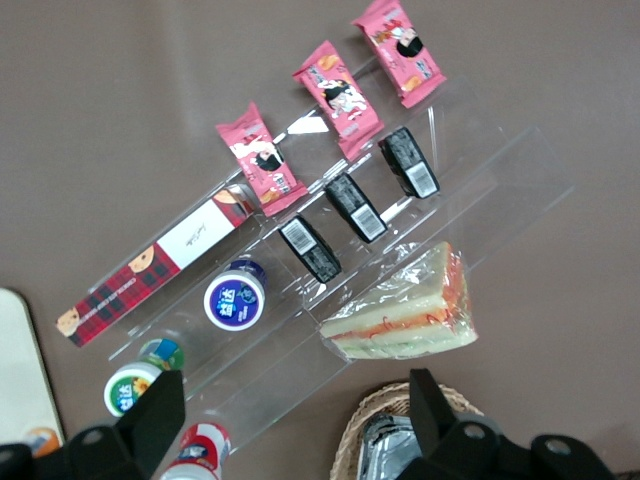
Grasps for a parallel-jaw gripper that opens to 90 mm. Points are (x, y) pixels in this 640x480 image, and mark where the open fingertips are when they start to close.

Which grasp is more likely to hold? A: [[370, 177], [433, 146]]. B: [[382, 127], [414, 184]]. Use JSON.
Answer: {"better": "A", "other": "finger_hits_object"}

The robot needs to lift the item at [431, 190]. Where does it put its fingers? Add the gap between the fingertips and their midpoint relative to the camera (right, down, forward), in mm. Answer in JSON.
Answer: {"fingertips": [[383, 178], [424, 153]], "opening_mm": 51, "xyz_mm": [85, -78, 407]}

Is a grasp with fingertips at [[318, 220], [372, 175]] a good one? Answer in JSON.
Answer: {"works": true}

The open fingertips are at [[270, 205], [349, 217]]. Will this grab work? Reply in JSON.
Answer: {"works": false, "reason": "finger_hits_object"}

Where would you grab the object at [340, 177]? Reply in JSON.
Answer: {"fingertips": [[333, 223], [372, 192]]}

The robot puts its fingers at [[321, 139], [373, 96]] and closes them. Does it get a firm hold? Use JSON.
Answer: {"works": true}

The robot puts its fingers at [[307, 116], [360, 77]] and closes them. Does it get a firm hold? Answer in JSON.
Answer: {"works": true}

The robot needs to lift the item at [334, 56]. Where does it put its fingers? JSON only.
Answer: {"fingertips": [[315, 120], [362, 87]]}

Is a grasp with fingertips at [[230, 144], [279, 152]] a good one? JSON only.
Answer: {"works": false, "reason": "too_narrow"}

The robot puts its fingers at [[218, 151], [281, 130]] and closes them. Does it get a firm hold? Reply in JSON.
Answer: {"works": true}

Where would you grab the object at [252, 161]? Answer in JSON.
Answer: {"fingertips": [[232, 158], [277, 138]]}

